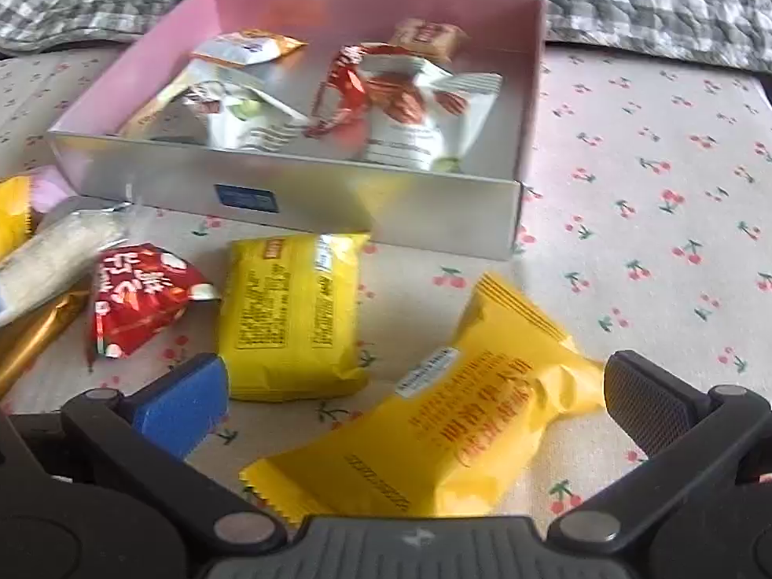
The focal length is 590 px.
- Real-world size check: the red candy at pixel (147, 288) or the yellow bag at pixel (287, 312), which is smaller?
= red candy
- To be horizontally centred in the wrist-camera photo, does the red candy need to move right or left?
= right
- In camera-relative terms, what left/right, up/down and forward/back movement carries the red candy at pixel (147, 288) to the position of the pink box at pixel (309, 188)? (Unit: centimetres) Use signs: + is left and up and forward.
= [-6.0, 4.1, 4.1]
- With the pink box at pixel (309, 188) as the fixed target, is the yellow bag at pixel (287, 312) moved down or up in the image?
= up
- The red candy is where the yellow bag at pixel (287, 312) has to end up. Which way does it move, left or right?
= left
